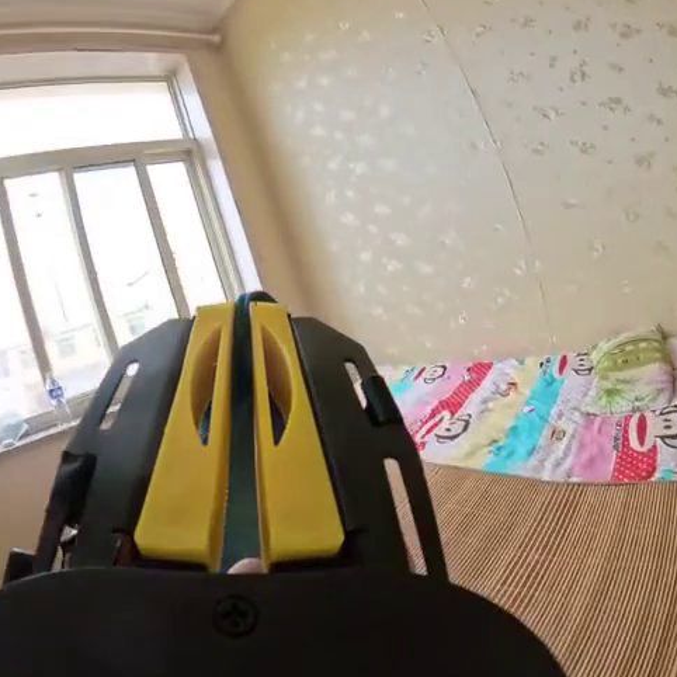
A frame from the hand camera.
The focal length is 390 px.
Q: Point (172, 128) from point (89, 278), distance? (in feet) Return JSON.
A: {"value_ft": 3.9}
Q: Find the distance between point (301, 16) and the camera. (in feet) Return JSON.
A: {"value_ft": 5.6}
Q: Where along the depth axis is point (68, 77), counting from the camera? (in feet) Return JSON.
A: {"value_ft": 5.5}
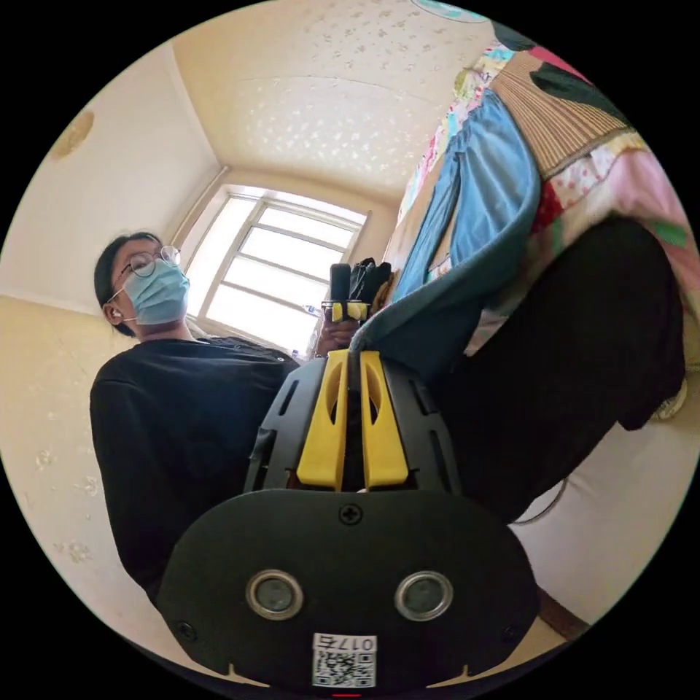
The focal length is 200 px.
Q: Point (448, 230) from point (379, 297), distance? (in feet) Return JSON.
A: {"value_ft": 1.7}
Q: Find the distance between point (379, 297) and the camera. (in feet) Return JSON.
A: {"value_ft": 3.0}
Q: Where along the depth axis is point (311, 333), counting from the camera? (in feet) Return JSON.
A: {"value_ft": 6.9}
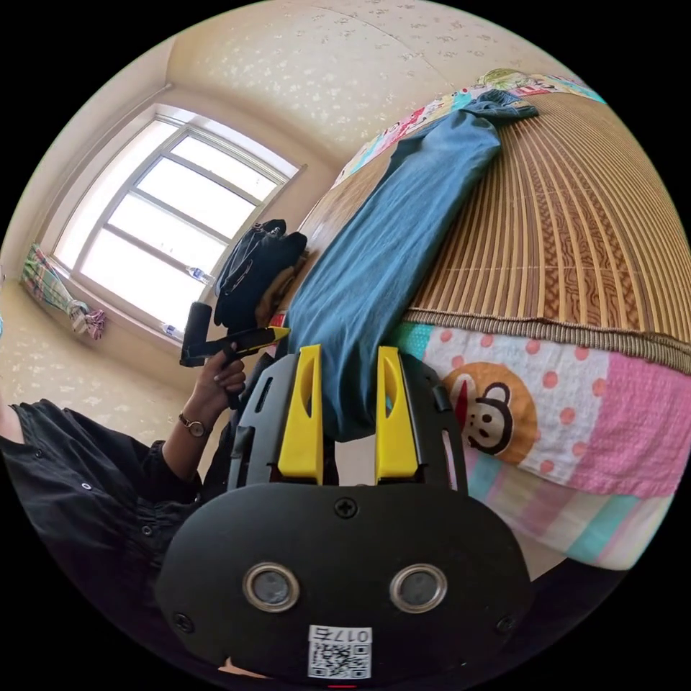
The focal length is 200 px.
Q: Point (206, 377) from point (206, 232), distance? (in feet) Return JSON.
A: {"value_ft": 5.4}
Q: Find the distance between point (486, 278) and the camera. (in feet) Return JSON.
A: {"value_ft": 0.4}
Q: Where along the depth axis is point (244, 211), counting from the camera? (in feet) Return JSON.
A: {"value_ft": 4.5}
